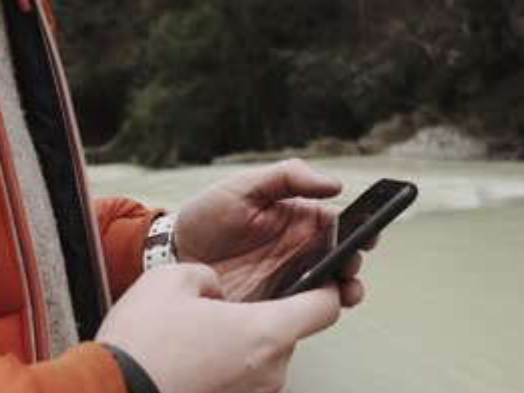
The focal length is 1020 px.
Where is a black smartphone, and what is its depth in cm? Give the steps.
Position in the image: (338, 241)
Opposite edges: (245, 299), (410, 183)
Span in the image = sqrt((410 - 245)^2 + (299 - 183)^2) = 202 px
Real span: about 12.7 cm
Depth = focal length * real span / span in the image = 1020 * 12.7 / 202 = 64.1 cm
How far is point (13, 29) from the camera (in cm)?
70.2
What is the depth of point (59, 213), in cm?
71.3
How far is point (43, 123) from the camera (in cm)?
71.1
